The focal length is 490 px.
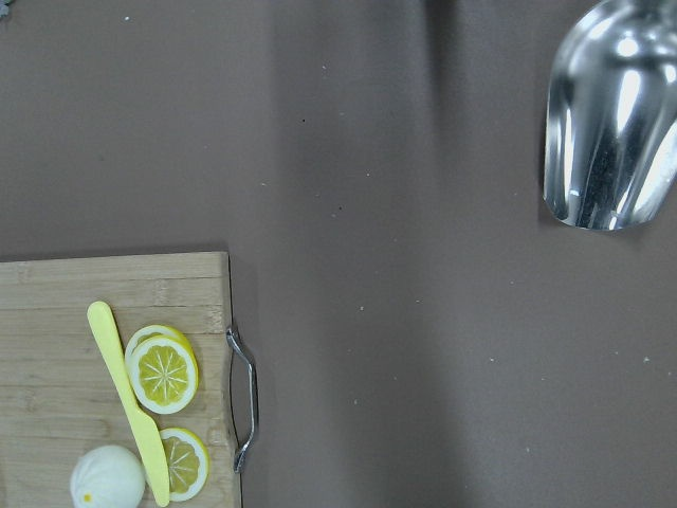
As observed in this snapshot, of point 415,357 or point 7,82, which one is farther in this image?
point 7,82

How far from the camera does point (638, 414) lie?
340mm

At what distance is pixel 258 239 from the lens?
0.397 meters

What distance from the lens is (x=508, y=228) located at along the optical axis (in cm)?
35.7

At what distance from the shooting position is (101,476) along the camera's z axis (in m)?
0.377

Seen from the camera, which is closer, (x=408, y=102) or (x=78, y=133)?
(x=408, y=102)

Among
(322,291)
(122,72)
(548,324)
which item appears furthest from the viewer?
(122,72)

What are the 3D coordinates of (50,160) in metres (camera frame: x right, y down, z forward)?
(-0.259, -0.083, 0.437)

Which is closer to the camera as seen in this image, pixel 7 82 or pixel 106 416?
pixel 106 416

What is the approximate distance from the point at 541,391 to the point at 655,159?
6.89 inches

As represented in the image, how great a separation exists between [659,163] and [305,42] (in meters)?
0.267

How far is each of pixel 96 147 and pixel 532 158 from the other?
1.180ft

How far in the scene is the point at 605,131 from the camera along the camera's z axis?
0.317 meters

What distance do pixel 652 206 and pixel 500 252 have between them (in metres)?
0.100

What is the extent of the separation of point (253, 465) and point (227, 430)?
0.125 feet

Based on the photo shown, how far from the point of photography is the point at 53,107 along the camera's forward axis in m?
0.436

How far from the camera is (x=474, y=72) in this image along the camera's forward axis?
0.360 m

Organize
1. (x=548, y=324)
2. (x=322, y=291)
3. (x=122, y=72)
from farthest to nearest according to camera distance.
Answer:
(x=122, y=72), (x=322, y=291), (x=548, y=324)

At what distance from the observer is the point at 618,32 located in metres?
0.309

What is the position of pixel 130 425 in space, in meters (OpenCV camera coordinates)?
(-0.173, 0.144, 0.405)

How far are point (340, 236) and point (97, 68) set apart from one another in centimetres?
26.2

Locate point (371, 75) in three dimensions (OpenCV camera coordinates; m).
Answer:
(0.025, -0.136, 0.376)

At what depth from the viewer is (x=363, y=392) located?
381 millimetres
